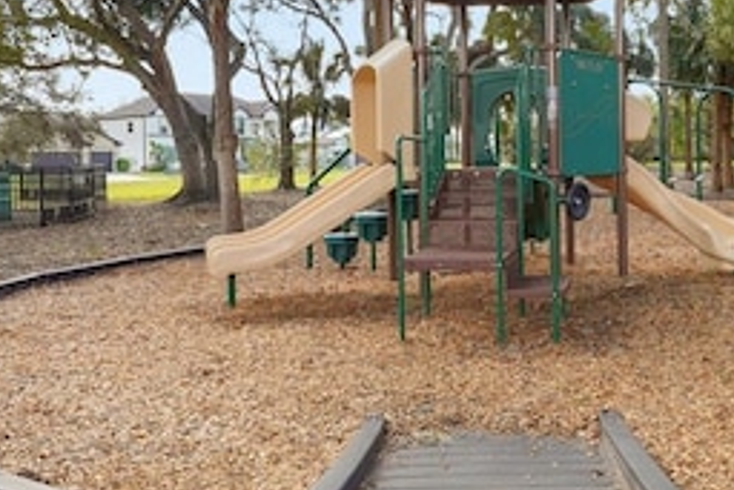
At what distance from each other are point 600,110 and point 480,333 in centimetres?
227

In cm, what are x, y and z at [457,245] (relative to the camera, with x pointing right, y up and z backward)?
(76, 1, -716)

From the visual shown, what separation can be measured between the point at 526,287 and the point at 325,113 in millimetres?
23746

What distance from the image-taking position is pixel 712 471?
369 centimetres

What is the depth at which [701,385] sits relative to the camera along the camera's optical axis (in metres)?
4.98

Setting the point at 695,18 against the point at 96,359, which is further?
the point at 695,18

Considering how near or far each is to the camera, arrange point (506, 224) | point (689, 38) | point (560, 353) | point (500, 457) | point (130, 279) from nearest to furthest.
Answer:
point (500, 457), point (560, 353), point (506, 224), point (130, 279), point (689, 38)

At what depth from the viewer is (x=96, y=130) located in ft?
110

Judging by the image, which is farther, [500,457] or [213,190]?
[213,190]

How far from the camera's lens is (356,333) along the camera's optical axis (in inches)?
270

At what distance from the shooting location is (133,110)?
261 ft

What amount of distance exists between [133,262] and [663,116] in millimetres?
6384

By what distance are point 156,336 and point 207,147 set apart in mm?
17246

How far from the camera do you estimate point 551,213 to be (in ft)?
20.9

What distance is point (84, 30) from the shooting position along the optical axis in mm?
20214

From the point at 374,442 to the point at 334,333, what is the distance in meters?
2.59

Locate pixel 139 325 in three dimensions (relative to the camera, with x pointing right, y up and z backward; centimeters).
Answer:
(-178, -61, -760)

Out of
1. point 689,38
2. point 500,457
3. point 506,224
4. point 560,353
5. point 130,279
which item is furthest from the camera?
point 689,38

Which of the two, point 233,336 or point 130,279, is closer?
point 233,336

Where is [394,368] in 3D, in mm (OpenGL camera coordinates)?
(205, -778, -5812)

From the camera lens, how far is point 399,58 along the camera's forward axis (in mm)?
7368

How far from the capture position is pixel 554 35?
23.5 ft

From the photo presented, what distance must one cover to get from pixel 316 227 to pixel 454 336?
67.1 inches
